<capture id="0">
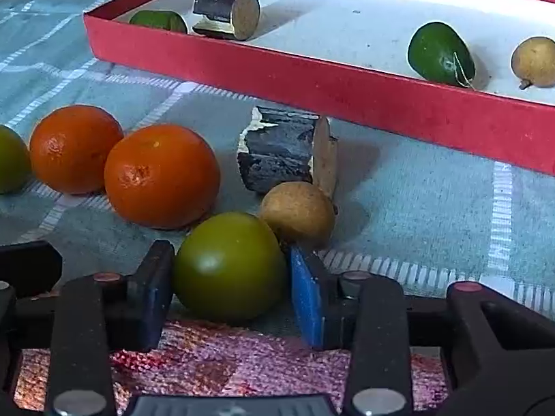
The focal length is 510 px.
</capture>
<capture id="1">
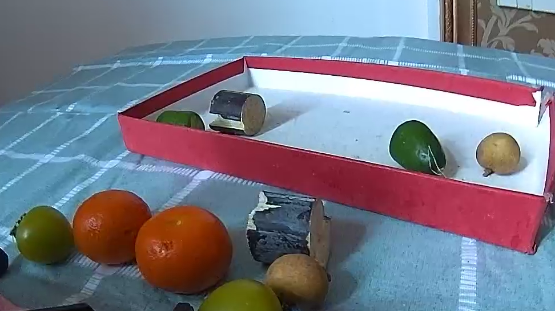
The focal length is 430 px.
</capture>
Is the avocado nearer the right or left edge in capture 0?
right
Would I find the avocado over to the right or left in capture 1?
right
